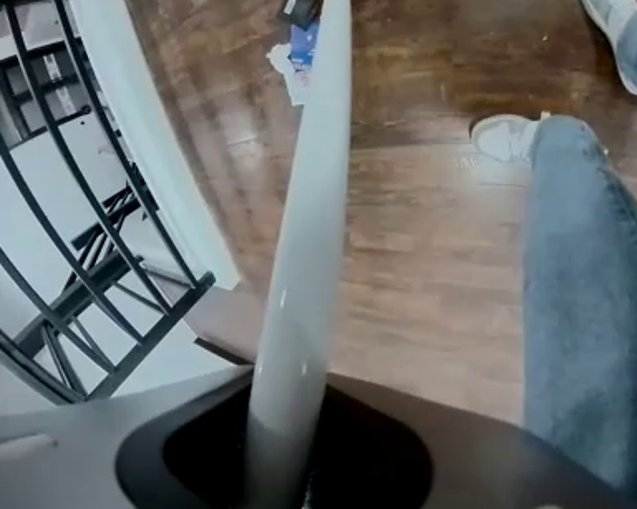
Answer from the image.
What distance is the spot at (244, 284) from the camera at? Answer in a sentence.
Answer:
The spot at (244, 284) lies at roughly 1.329 m from the camera.
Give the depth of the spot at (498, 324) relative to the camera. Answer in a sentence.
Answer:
The spot at (498, 324) lies at roughly 0.790 m from the camera.
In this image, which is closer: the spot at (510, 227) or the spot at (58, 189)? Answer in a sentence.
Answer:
Comparing the spot at (510, 227) with the spot at (58, 189), the nearer to the camera is the spot at (510, 227).
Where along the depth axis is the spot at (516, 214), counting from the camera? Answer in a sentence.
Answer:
From the lens, the spot at (516, 214) is about 0.555 m away.
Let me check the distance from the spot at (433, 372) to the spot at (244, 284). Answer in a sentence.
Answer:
A straight line from the spot at (433, 372) to the spot at (244, 284) would be 1.074 m long.
